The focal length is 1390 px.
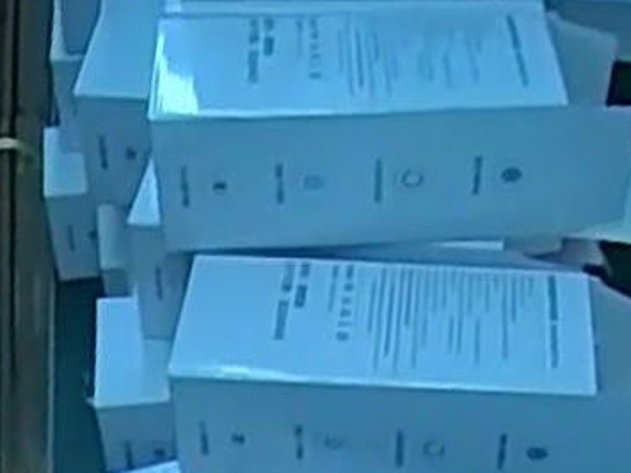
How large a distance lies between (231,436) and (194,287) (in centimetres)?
7.9

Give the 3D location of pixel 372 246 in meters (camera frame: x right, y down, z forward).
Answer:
(0.024, 0.004, 0.581)

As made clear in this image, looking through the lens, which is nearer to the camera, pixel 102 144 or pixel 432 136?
pixel 432 136

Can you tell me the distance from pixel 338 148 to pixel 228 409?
0.363 feet

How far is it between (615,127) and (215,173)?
0.519 feet

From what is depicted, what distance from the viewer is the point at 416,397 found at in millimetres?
521

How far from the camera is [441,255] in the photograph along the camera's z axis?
1.893 feet

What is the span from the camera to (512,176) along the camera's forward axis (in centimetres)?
55.9

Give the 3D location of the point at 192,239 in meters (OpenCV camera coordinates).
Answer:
(-0.051, 0.001, 0.579)

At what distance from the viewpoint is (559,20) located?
1.944 feet

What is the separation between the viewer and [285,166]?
551 mm

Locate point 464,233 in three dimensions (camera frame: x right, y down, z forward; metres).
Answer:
(0.062, -0.001, 0.577)

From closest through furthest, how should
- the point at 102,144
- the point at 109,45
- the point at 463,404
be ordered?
1. the point at 463,404
2. the point at 102,144
3. the point at 109,45

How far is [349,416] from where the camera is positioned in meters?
0.53

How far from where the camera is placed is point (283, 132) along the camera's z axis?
54.0cm

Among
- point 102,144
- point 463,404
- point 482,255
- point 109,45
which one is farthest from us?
point 109,45

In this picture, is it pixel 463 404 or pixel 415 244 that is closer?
pixel 463 404

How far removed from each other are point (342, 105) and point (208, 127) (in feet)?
0.17

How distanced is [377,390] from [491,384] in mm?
42

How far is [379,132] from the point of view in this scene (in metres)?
0.54

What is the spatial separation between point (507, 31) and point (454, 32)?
2.3 cm

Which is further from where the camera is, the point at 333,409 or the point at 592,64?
the point at 592,64

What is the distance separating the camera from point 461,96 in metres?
0.54
